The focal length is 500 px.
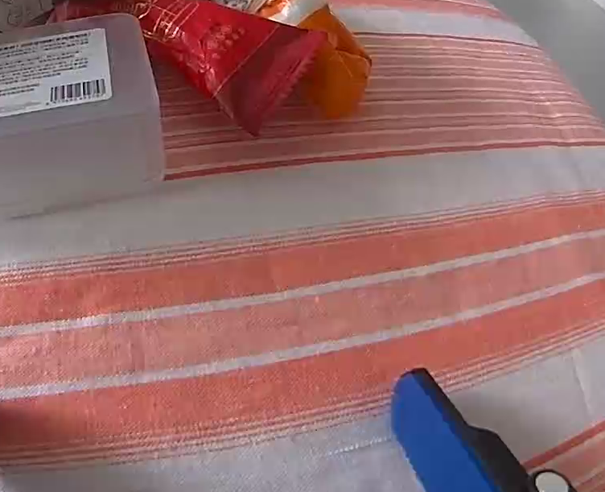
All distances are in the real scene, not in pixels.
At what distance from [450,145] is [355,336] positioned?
9.4 centimetres

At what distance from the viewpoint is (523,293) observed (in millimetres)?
149

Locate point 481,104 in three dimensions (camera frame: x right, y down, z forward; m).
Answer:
(0.084, -0.062, 0.209)

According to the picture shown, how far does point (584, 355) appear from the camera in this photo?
5.49 inches

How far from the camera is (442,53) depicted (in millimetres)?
230

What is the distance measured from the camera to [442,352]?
13.1 centimetres

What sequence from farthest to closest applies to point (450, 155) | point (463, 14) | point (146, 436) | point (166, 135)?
1. point (463, 14)
2. point (450, 155)
3. point (166, 135)
4. point (146, 436)

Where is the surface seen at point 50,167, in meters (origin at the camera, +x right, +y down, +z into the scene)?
(-0.068, -0.022, 0.122)

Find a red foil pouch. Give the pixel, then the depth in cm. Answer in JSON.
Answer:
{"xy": [225, 51], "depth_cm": 14.6}

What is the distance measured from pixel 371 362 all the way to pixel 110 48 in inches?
4.60

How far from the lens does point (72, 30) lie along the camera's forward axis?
0.450 ft

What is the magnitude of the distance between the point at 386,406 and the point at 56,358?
8.3cm

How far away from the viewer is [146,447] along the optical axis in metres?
0.10

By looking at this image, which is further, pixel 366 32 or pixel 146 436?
pixel 366 32

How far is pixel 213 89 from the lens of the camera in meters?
0.15

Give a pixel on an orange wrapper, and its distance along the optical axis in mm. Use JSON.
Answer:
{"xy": [330, 51], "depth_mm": 163}

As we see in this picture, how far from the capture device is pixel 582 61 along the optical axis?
1407mm

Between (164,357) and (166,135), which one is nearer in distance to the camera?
(164,357)

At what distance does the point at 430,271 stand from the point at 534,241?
4.9 cm

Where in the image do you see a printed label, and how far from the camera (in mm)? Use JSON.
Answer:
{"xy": [14, 83], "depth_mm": 118}
